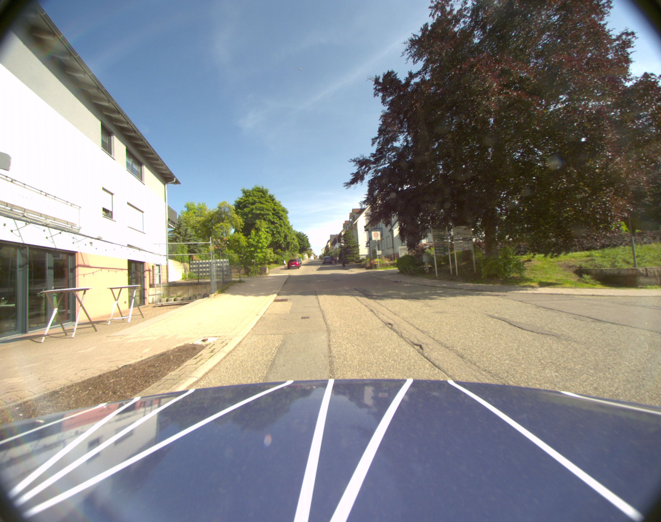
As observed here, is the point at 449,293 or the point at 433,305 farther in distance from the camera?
the point at 449,293

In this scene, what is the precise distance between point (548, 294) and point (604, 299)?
1.37m

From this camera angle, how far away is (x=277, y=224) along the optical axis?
34104 mm

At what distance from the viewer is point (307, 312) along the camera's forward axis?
726 cm

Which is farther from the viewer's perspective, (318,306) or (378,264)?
(378,264)

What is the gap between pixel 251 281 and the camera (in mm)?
16602

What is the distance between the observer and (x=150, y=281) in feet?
44.6

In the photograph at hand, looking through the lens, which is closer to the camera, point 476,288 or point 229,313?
point 229,313

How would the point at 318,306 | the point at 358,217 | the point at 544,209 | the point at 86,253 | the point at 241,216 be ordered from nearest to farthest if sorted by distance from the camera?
the point at 318,306 → the point at 86,253 → the point at 544,209 → the point at 241,216 → the point at 358,217

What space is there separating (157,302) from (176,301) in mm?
2605

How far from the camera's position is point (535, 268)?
11.9 metres

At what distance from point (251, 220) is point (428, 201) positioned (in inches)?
869

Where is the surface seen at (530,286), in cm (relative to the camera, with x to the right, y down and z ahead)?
(848, 99, 993)

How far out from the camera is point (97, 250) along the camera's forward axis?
927 centimetres

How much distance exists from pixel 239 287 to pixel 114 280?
5328mm

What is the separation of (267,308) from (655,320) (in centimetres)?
961

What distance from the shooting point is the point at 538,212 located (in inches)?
366

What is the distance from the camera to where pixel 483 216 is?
9044mm

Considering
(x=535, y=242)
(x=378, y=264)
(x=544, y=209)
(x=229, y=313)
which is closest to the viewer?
(x=229, y=313)

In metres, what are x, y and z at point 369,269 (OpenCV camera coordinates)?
(3.97, 0.61, 24.59)

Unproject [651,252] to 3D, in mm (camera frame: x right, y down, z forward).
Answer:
(15737, -542, 11437)

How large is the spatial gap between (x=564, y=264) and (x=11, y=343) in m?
21.2

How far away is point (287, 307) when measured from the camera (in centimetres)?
789
